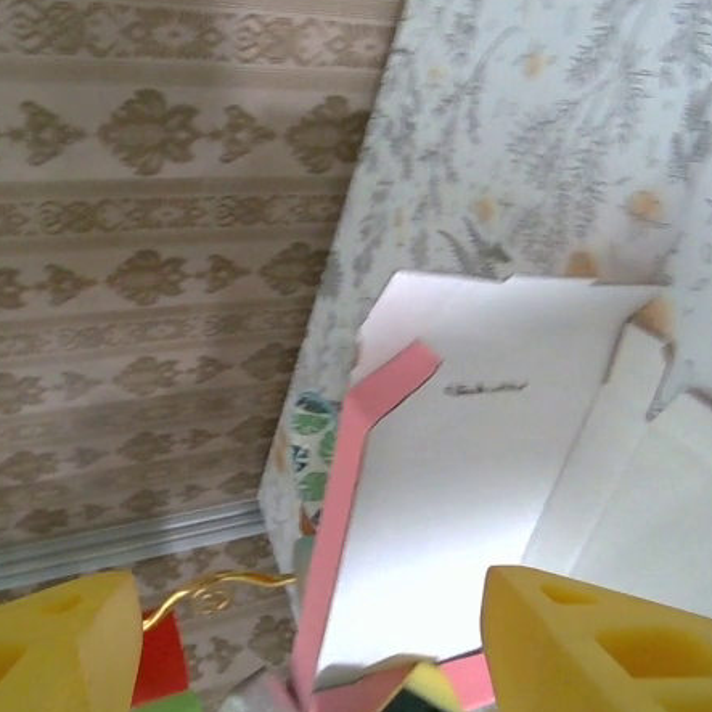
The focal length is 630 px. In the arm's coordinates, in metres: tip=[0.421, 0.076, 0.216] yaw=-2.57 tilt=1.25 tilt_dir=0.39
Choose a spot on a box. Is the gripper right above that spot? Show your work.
Box: pixel (492, 458)
Spot straight below the gripper: right of the image
Error right in the image ~ -0.150 m
Error up in the image ~ -0.062 m
Image right, in the arm's axes = (cos(yaw), sin(yaw)) = (cos(-2.57), sin(-2.57)) = (-0.841, -0.541)
Image up, in the arm's axes = (-sin(yaw), cos(yaw)) = (0.541, -0.841)
Move = error right * image right + error up * image up = -0.150 * (-0.841, -0.541) + (-0.062) * (0.541, -0.841) = (0.093, 0.133) m
New position = tip + move = (0.421, 0.076) + (0.093, 0.133) = (0.514, 0.209) m
Distance to move = sqrt(0.093**2 + 0.133**2) = 0.162 m
Lined up (within 0.02 m)? 0.162 >= 0.02, so no
